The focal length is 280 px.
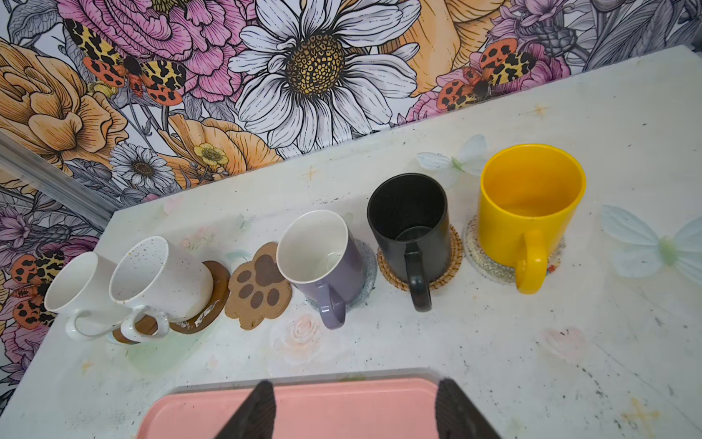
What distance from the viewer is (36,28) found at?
42.8 centimetres

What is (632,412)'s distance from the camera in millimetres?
220

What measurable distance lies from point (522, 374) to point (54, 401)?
0.662 metres

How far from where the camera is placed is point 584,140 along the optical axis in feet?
1.225

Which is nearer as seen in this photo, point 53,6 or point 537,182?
point 537,182

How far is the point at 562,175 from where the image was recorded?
25.8 cm

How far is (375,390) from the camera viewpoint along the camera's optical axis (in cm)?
28.6

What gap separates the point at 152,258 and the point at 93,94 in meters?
0.313

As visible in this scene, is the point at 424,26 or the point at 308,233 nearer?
the point at 308,233

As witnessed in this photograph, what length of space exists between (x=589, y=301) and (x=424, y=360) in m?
0.173

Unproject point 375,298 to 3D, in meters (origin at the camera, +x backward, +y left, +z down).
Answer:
(-0.348, -0.031, 0.095)

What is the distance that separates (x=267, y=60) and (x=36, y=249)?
614 millimetres

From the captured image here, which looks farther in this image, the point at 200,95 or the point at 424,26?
the point at 200,95

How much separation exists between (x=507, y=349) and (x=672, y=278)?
16.6 centimetres

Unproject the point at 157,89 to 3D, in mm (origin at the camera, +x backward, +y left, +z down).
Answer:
(-495, 329, -205)

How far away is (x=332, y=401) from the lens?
11.62 inches

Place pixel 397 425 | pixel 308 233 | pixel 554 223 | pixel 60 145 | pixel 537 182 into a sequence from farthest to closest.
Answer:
pixel 60 145 → pixel 308 233 → pixel 537 182 → pixel 397 425 → pixel 554 223

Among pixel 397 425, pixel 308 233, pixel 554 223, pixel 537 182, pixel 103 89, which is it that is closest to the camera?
pixel 554 223

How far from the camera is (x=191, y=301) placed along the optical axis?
1.265ft

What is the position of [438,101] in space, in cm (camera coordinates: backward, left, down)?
(-50.8, -15.5, -19.4)

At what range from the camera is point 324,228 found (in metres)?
0.349

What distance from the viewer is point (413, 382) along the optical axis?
0.273 meters

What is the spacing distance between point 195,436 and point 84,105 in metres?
0.552
